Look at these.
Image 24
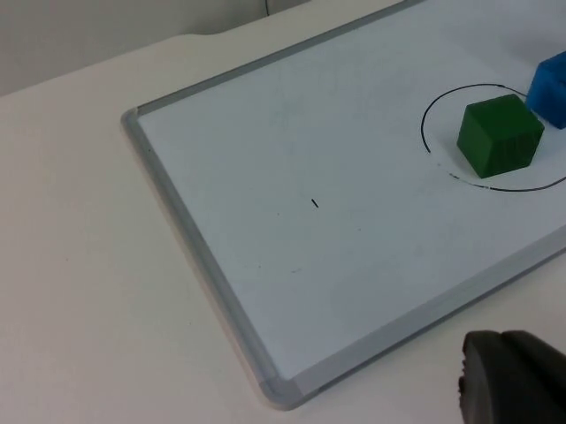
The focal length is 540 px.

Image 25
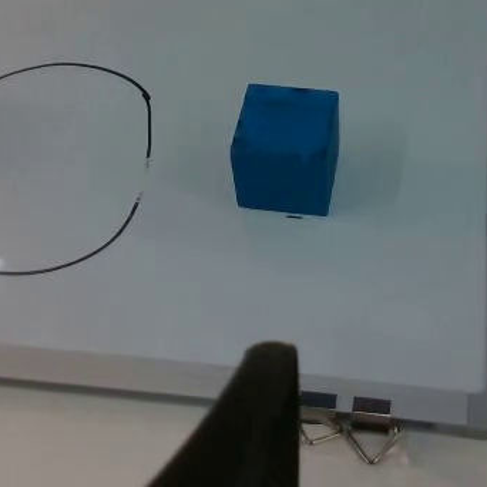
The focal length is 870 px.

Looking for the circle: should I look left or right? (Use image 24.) right
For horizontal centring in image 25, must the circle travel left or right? right
